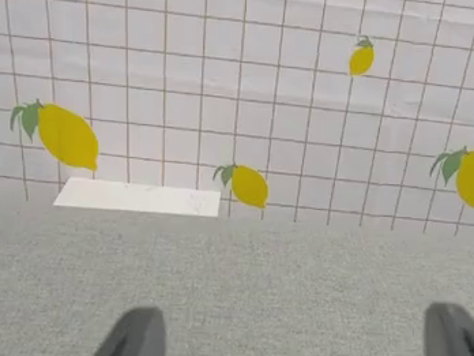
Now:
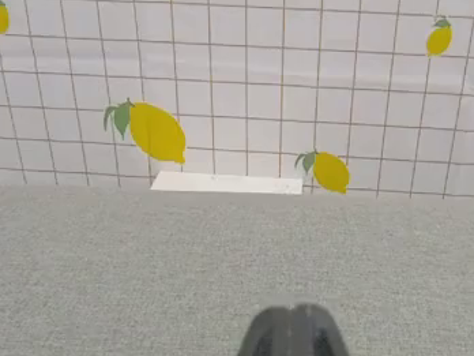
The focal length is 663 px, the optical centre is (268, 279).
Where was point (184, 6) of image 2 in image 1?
[100, 6]
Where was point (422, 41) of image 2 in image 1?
[345, 60]
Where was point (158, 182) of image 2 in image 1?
[66, 190]
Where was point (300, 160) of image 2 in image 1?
[218, 172]
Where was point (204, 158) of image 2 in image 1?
[118, 166]
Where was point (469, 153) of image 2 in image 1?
[388, 174]
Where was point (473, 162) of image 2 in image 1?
[391, 183]
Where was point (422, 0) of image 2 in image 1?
[346, 19]
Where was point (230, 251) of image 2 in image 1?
[125, 280]
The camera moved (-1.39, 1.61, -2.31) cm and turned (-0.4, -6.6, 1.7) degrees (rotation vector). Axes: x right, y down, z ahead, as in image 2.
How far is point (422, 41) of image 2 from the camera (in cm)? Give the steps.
Same point in image 1: (345, 60)
Lens distortion: small
Without the rotation = (345, 60) rotated by (0.4, 6.6, -1.7) degrees = (417, 47)
Parallax in y = 47 - 41 = 6 px, too small to triangulate
Depth by eye: about 87.0 cm
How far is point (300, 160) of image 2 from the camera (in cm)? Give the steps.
Same point in image 1: (218, 172)
Lens distortion: small
Without the rotation = (218, 172) rotated by (0.4, 6.6, -1.7) degrees = (291, 168)
Parallax in x = 291 - 300 = -9 px, too small to triangulate
Depth by eye: about 97.5 cm
